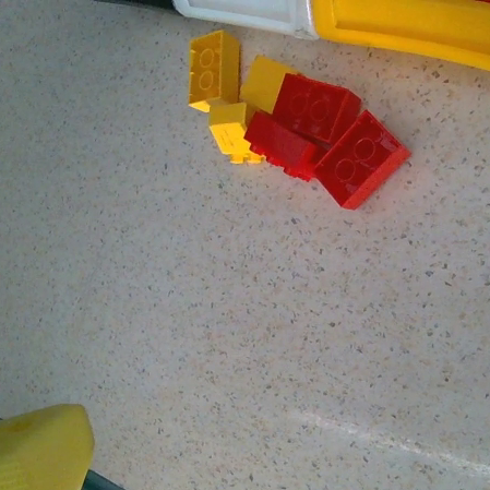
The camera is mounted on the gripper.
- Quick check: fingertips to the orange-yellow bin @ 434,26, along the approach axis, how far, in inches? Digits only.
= 6.6
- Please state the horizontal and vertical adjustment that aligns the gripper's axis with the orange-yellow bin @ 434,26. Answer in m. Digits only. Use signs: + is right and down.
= [0.065, -0.086]
